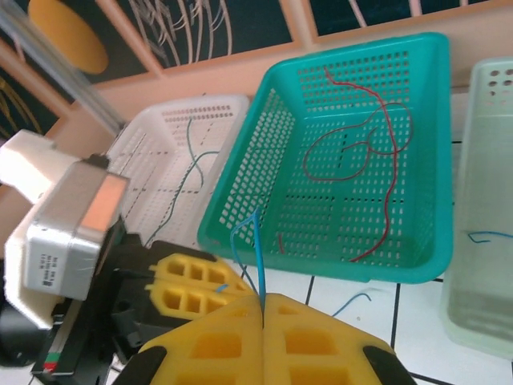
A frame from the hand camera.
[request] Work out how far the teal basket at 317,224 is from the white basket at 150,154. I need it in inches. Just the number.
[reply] 15
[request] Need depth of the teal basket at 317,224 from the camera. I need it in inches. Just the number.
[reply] 17
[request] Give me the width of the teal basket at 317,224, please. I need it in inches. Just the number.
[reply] 10
